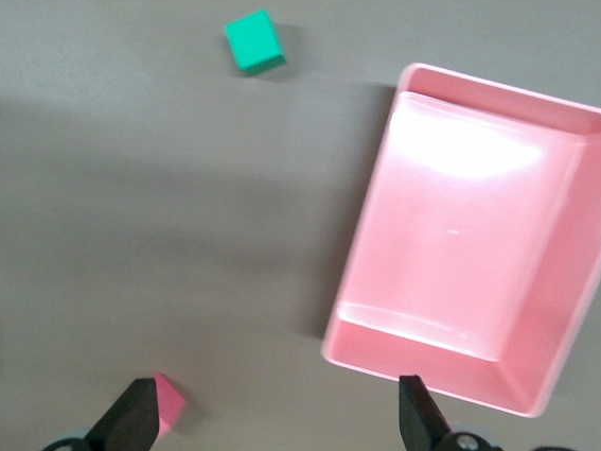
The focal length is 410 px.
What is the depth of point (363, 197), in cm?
51.1
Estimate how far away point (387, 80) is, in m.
0.479
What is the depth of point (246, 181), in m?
0.522
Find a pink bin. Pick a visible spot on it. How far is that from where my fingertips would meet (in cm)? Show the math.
Where the fingertips would meet: pixel (278, 382), depth ≈ 16.4 cm
Pink bin: pixel (590, 254), depth ≈ 42.0 cm
Forward = object depth - fingertip depth = 42.0 - 16.4 = 25.6 cm
Right of the fingertips ≈ 30.6 cm
Down from the fingertips ≈ -3.8 cm
Distance = √(forward² + right² + down²) = √(25.6² + 30.6² + (-3.8)²) = 40.1 cm
